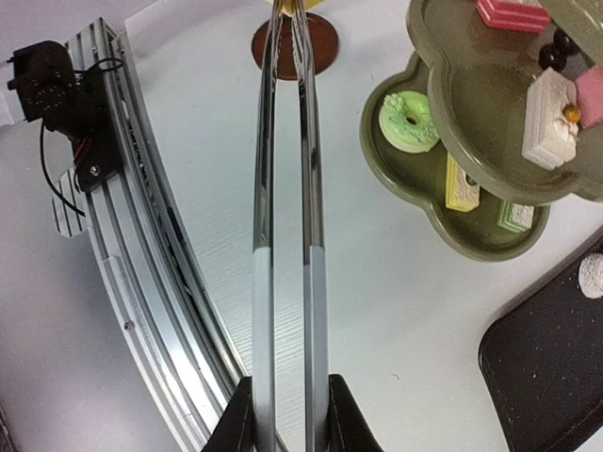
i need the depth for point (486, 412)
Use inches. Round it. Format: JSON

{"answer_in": 11}

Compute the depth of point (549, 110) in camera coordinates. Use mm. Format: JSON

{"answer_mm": 163}

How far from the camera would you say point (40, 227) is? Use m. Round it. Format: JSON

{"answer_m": 0.38}

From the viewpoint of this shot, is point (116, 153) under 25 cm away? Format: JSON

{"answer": false}

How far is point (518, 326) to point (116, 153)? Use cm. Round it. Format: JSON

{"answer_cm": 53}

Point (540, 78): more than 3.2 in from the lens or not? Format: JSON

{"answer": true}

